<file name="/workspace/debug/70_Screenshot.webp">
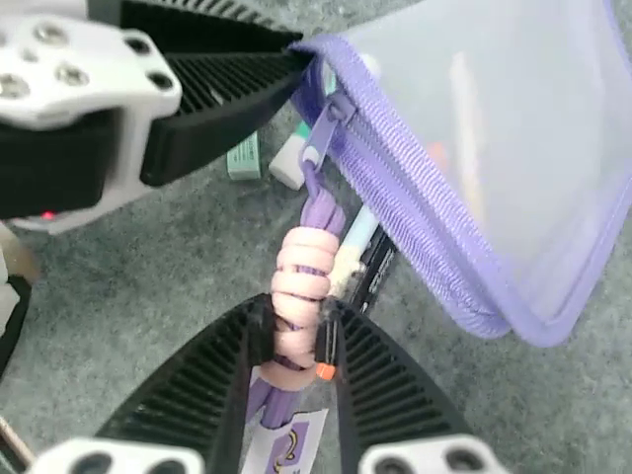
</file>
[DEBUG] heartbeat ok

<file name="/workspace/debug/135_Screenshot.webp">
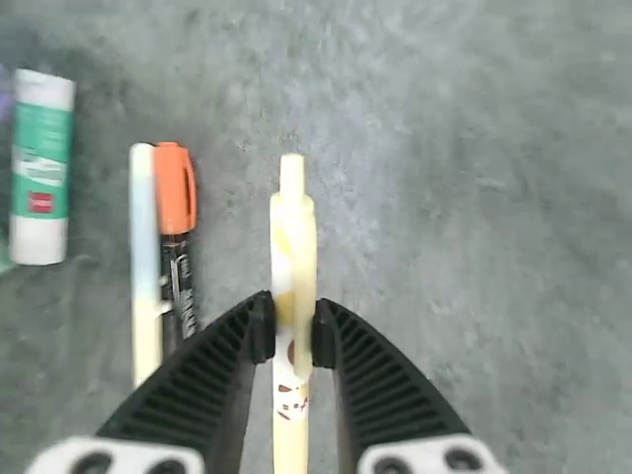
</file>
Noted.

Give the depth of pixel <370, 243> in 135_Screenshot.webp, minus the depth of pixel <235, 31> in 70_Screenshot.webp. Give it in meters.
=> 0.088
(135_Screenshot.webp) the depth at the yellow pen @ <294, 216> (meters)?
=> 0.125
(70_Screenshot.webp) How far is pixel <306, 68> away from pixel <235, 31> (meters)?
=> 0.025
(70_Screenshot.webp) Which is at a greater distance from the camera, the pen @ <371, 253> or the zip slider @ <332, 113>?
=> pen
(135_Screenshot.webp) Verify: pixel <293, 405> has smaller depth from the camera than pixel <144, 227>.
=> yes
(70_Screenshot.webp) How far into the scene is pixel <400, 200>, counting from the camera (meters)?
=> 0.149
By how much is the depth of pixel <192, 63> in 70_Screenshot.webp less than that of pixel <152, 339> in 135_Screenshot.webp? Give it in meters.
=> 0.103
